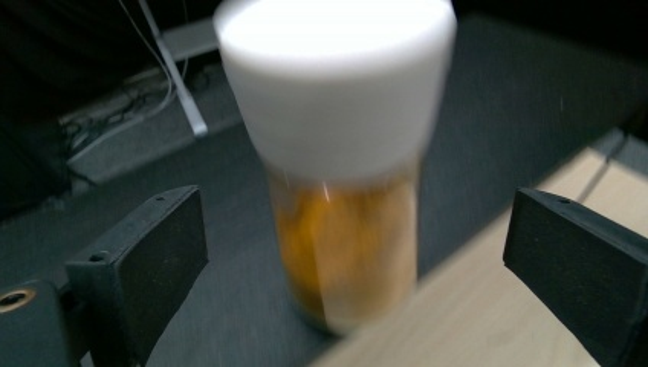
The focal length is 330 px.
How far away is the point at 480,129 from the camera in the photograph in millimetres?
601

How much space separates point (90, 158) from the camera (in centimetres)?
156.7

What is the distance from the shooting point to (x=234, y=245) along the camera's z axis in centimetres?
47.3

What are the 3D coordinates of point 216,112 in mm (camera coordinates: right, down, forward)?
(-559, -371, 1715)

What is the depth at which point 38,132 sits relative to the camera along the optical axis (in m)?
1.523

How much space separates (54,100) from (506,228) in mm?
2121

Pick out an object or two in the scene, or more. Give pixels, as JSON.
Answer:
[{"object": "tall white cap", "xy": [336, 84]}]

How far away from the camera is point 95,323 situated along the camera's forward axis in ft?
0.212

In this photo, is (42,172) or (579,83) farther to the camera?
(42,172)

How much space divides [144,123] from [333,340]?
1.712 meters

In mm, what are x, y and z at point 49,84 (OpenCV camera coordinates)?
(-1376, -497, 1649)

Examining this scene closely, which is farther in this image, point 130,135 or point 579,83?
point 130,135

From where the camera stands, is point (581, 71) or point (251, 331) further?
point (581, 71)

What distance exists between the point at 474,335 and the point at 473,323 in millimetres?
14

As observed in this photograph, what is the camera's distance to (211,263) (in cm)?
45.5

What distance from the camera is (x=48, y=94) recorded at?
167.0cm

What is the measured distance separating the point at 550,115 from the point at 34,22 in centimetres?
202.3

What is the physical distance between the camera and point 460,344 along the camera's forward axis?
0.357 meters
